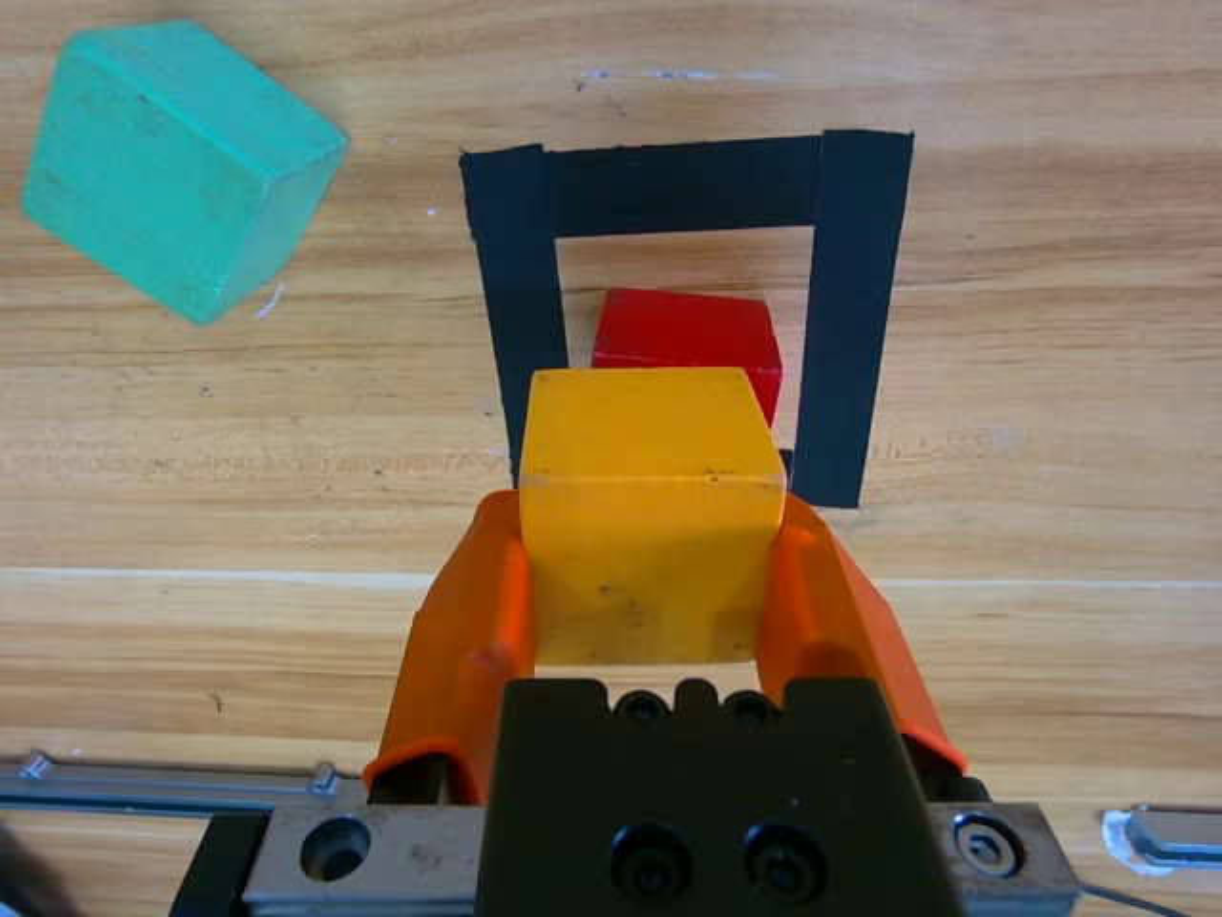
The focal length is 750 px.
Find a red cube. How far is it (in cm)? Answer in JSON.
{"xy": [688, 337], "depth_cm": 16.8}
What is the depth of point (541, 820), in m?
0.065
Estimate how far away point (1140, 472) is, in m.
0.204
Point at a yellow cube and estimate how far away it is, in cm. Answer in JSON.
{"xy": [650, 518], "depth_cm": 11.9}
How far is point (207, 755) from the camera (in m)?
0.321
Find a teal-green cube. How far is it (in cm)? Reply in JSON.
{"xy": [182, 163], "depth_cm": 14.0}
